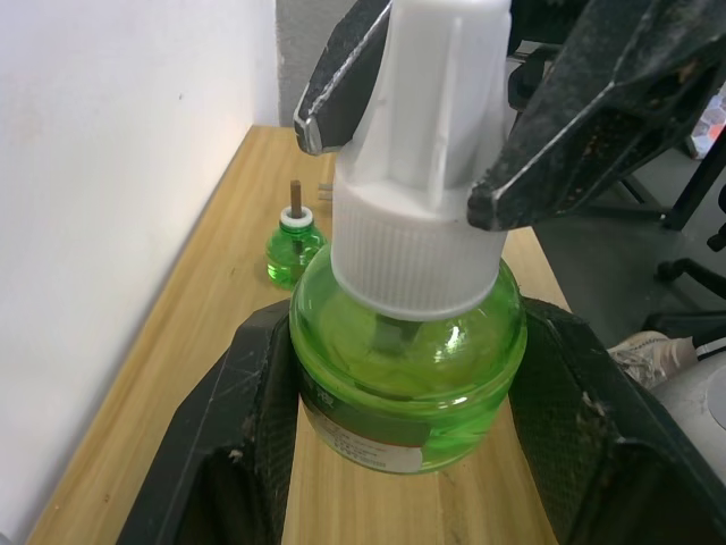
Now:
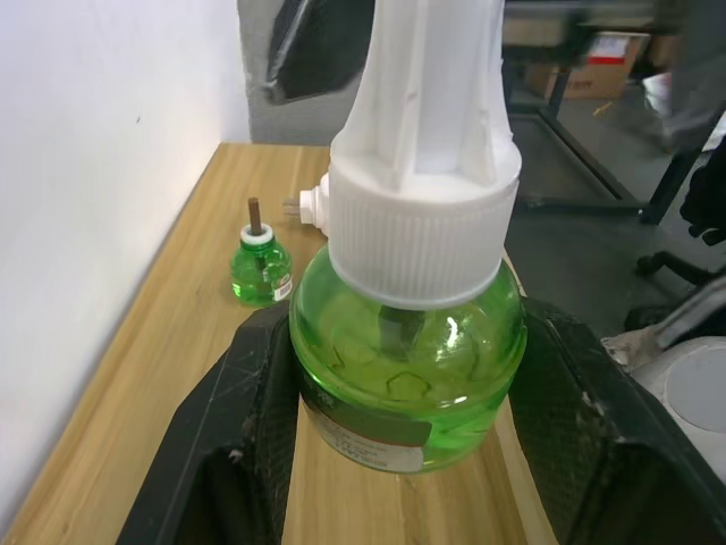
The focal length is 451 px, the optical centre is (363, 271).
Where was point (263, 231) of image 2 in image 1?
[303, 214]
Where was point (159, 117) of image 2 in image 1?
[199, 95]
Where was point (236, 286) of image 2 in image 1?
[271, 268]
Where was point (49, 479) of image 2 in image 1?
[89, 450]
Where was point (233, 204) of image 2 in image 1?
[266, 187]
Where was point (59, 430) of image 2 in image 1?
[97, 402]
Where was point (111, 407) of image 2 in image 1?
[148, 382]
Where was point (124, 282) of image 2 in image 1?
[160, 258]
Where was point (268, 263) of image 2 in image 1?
[305, 247]
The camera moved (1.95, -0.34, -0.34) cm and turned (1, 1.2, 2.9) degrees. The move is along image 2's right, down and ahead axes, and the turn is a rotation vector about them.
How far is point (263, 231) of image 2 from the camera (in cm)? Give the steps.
In image 1: (303, 214)
Lens distortion: small
With the camera's turn undone = (303, 214) rotated by (-1, -1.2, -2.9) degrees = (291, 225)
Disparity in x = 291 - 263 = 28 px
Pixels from centre = 291 - 363 = -72 px
Depth = (focal length × move right - pixels from centre × move ahead) / disparity = (451 × 1.95 - (-72) × (-0.34)) / 28 = (879.45 - 24.48) / 28 = 854.97 / 28 = 30.5 cm
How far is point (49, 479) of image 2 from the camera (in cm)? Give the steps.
In image 1: (89, 450)
Lens distortion: small
With the camera's turn undone = (89, 450) rotated by (-1, -1.2, -2.9) degrees = (84, 476)
Disparity in x = 84 - 49 = 35 px
Pixels from centre = 84 - 363 = -279 px
Depth = (focal length × move right - pixels from centre × move ahead) / disparity = (451 × 1.95 - (-279) × (-0.34)) / 35 = (879.45 - 94.86) / 35 = 784.59 / 35 = 22.4 cm
